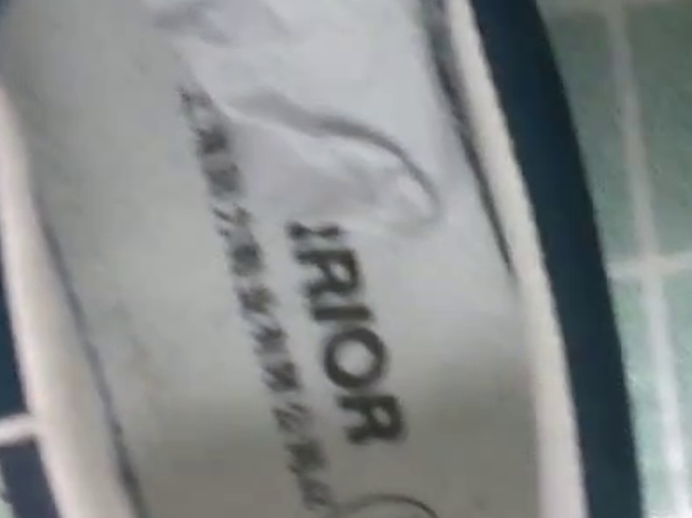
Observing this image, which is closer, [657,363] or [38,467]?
[38,467]

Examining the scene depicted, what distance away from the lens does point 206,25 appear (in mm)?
202

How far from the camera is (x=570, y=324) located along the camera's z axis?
17.3 cm

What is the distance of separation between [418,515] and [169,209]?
54 millimetres

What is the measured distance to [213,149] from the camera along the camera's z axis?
212 millimetres

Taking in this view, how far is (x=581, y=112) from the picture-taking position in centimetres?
23.2

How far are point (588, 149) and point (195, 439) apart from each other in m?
0.070

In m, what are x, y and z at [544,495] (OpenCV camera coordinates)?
(0.022, 0.026, 0.176)

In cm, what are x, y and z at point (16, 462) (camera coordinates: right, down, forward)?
(-3.5, 2.2, 17.7)

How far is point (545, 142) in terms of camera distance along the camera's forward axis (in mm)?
171

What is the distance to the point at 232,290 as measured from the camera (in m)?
0.218

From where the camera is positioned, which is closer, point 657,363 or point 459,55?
point 459,55

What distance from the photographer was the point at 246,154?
212 mm

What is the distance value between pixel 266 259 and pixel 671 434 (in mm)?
68

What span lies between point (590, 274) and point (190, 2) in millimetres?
62

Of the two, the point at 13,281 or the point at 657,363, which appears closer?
the point at 13,281

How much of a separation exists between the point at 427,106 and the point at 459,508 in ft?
0.184

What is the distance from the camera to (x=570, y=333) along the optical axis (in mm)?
173

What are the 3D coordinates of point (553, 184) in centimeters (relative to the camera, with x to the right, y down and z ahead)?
(2.2, -0.8, 17.2)

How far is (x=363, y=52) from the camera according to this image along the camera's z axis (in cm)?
20.3
